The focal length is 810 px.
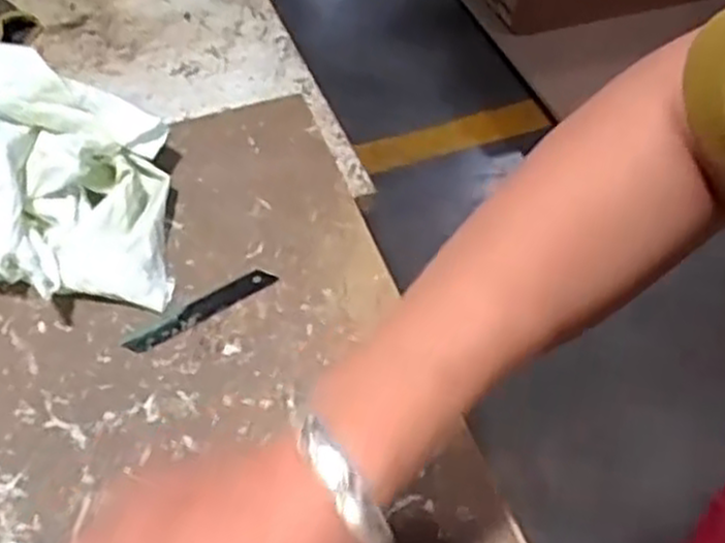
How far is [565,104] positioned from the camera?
2.092 m

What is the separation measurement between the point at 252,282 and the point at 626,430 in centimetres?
95.3

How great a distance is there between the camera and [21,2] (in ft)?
2.644

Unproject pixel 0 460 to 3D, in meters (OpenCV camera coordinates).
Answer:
(-0.197, 0.103, 0.468)

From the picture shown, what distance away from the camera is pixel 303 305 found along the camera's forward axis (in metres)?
0.530

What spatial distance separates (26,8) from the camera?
0.798m

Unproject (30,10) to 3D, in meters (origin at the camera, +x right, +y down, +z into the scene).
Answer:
(-0.320, -0.253, 0.794)

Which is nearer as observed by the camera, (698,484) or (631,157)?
(631,157)

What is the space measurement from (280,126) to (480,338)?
37.7 centimetres

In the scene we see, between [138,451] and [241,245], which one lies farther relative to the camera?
[241,245]

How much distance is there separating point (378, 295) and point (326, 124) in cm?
19.7

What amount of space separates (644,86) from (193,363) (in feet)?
1.023

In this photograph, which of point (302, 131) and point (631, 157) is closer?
point (631, 157)

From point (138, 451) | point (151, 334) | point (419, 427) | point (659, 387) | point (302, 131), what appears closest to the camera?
point (419, 427)

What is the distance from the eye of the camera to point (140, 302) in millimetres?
528

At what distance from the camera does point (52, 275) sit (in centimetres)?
52.4

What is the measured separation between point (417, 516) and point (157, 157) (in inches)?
12.58

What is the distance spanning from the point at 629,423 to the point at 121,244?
1005 millimetres

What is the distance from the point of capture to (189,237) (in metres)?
0.568

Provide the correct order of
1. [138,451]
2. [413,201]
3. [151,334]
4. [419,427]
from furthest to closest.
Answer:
[413,201], [151,334], [138,451], [419,427]

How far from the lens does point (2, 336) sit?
525 mm

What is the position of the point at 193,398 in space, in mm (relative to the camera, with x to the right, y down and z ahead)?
(-97, 73, 487)

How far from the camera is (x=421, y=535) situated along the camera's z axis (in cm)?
42.5
